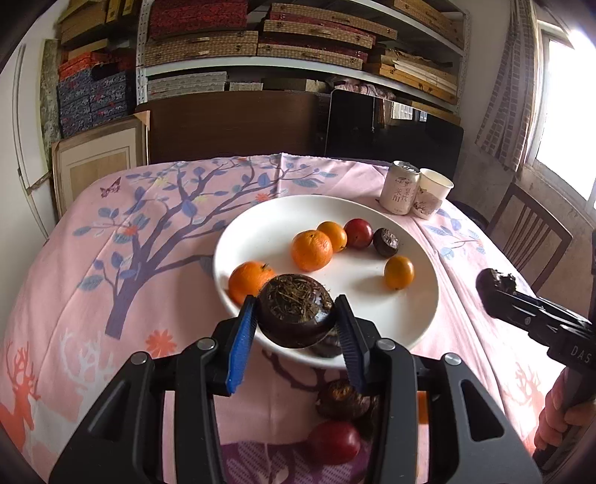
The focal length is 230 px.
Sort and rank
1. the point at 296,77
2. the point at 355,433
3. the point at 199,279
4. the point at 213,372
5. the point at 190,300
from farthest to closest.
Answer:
1. the point at 296,77
2. the point at 199,279
3. the point at 190,300
4. the point at 355,433
5. the point at 213,372

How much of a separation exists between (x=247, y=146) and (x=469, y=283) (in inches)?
40.63

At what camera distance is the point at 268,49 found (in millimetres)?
754

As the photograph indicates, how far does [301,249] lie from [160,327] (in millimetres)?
167

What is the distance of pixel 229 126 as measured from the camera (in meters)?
0.933

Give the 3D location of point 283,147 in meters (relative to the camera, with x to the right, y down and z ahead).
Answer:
(-0.056, -0.476, 1.054)

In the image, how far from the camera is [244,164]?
18.80 inches

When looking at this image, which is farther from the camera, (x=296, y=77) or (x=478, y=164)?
(x=478, y=164)

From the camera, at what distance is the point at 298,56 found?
80.1 centimetres

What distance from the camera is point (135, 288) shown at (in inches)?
8.39

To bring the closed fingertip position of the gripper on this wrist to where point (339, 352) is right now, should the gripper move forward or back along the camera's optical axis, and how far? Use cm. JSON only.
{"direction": "forward", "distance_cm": 3.9}

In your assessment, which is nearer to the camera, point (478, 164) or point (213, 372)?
point (213, 372)

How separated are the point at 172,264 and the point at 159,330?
0.089 meters

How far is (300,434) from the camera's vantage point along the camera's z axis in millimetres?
133

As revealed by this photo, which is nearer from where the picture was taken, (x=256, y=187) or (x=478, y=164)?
(x=256, y=187)

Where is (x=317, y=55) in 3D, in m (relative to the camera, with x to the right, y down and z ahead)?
(0.105, -0.899, 0.810)

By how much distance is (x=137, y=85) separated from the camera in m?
0.685

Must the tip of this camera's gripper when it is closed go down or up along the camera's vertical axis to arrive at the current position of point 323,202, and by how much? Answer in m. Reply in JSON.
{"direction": "up", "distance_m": 0.099}

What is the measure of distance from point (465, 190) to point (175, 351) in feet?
5.699

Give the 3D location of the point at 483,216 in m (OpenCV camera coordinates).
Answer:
(1.254, -0.190, 1.134)

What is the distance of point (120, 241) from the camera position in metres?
0.265

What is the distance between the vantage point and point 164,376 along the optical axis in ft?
0.201

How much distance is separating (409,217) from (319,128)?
0.827 meters

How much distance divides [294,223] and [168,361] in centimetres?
26.4

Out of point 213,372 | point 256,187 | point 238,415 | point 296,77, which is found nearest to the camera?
point 213,372

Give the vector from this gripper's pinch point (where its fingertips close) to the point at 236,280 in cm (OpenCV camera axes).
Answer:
(-5.0, -0.4, 6.2)

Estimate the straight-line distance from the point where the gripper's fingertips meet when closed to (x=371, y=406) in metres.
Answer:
0.107
